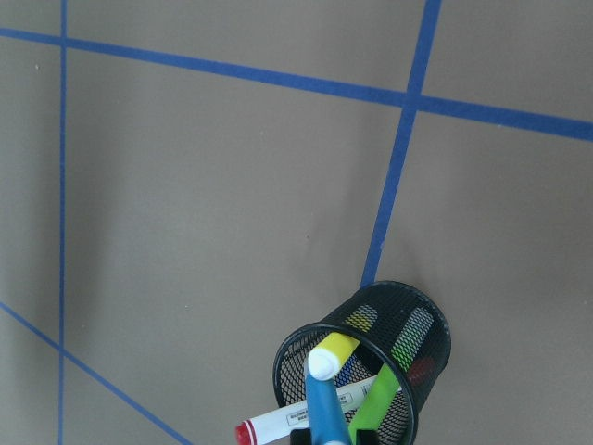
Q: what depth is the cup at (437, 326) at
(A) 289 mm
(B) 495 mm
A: A
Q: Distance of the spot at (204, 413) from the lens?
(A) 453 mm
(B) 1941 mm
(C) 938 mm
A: A
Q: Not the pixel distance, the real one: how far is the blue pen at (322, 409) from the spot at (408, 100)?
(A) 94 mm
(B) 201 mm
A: B
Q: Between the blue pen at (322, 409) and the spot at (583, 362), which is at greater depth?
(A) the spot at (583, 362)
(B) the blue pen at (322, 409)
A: A
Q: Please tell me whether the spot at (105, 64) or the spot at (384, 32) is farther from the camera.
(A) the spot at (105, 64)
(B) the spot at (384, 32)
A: A
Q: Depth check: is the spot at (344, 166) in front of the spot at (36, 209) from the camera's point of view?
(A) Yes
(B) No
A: A
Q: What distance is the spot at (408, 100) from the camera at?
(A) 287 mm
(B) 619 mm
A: A
